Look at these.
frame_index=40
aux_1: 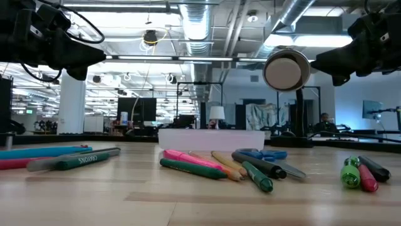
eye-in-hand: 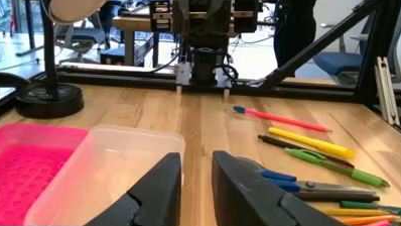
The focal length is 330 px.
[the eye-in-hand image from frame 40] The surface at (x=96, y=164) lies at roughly 424 mm from the camera.
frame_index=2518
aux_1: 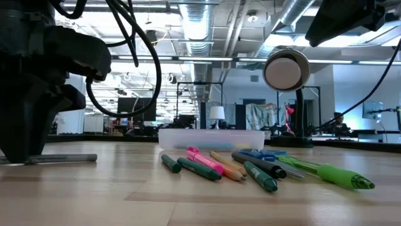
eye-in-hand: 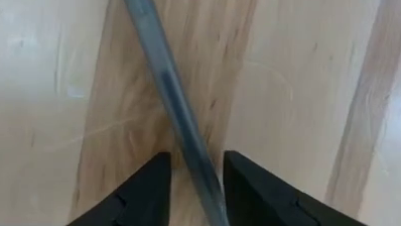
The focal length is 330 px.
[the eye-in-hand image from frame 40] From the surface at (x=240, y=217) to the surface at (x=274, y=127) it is 544 mm.
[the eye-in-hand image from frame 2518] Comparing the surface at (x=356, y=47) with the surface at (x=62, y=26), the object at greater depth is the surface at (x=356, y=47).
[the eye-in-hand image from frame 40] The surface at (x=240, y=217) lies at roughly 77 mm from the camera.
